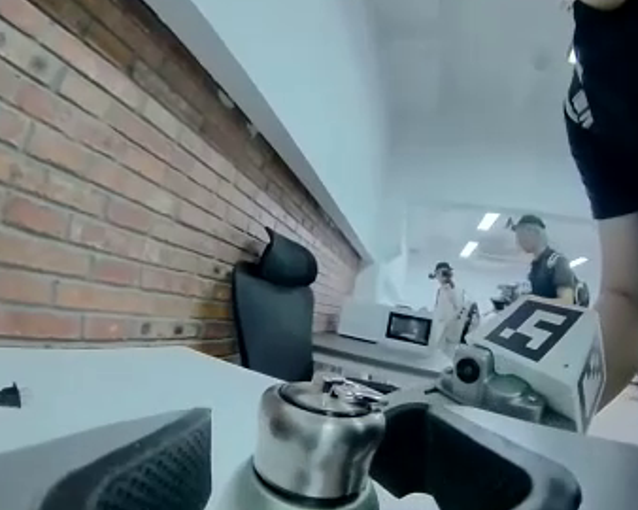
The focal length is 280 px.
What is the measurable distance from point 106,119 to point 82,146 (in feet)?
0.251

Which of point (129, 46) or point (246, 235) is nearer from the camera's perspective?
point (129, 46)

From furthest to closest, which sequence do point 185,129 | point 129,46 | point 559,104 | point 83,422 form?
point 559,104 → point 185,129 → point 129,46 → point 83,422

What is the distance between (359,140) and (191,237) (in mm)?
1315

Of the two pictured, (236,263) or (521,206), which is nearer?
(236,263)

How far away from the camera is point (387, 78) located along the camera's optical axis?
7.934 feet

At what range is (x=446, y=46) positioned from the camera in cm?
192.9

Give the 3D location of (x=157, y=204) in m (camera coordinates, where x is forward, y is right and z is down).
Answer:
(0.614, -0.375, -0.120)

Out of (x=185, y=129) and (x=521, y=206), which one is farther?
(x=521, y=206)

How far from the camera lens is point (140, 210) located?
0.572 meters

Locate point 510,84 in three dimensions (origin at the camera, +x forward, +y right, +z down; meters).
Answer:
(2.065, 1.692, -1.558)

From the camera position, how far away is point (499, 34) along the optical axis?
166.4 centimetres

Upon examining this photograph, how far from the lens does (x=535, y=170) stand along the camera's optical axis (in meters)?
2.605

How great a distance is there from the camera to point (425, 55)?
2.079m

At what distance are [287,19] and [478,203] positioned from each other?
2.581m

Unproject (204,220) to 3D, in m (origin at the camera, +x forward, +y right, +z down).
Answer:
(0.772, -0.321, -0.101)

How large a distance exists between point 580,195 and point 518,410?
146.53 inches

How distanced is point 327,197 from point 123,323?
40.16 inches

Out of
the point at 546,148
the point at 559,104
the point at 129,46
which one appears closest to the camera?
the point at 129,46

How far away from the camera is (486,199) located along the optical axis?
2666 mm

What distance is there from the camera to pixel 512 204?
2.610m

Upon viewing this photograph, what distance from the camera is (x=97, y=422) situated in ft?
0.796

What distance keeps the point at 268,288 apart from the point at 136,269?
0.452m
